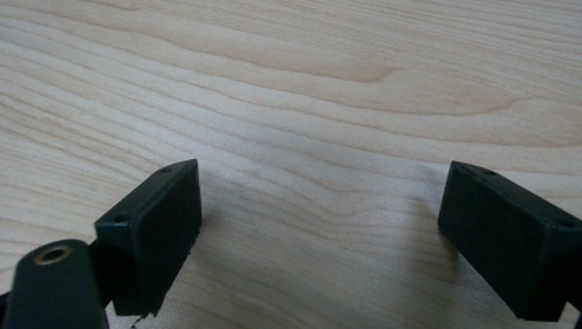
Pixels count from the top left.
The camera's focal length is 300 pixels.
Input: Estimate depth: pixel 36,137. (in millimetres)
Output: Its depth is about 118 mm.
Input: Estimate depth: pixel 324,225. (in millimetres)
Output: Its depth is about 101 mm.
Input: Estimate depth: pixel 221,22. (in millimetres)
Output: Its depth is about 149 mm.
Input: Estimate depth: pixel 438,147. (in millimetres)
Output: Its depth is about 115 mm.
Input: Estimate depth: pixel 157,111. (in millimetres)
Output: Its depth is about 124 mm.
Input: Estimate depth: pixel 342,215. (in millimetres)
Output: Its depth is about 103 mm.
